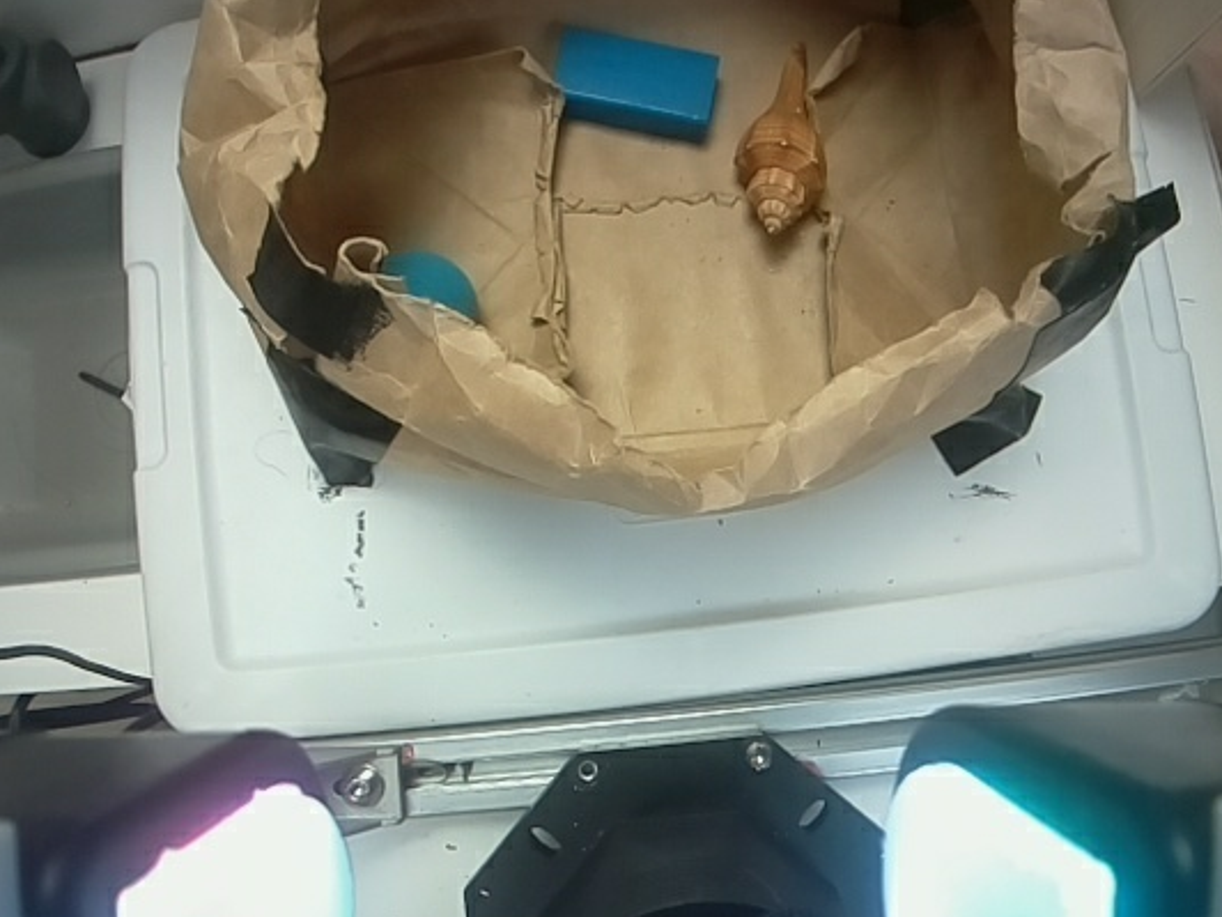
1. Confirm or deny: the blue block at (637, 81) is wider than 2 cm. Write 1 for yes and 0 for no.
1
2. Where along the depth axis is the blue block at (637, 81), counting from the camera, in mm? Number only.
289
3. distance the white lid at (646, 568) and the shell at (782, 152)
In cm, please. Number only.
16.2
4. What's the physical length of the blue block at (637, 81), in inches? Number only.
2.5
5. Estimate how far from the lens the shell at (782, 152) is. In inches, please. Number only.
10.8
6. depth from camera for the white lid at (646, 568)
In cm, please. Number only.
29.1
